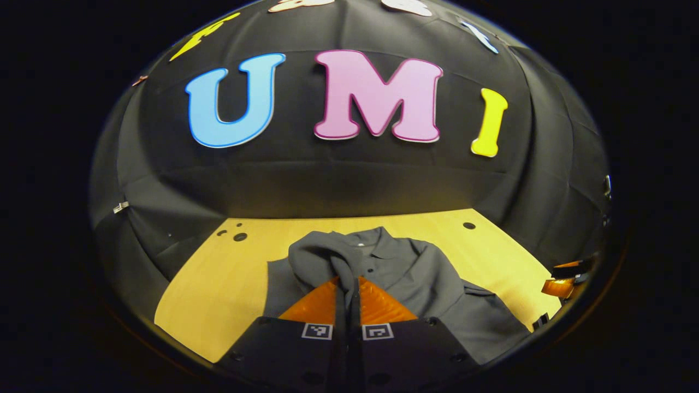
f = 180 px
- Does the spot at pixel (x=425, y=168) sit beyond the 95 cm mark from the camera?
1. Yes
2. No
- 2.
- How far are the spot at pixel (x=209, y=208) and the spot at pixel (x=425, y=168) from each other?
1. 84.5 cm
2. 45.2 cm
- 1.
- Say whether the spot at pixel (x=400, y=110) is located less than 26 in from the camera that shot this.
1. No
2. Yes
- 2.
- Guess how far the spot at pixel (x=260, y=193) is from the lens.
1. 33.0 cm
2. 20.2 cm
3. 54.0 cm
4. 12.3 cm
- 3.
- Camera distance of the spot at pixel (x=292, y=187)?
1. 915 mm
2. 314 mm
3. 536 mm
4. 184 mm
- 3.
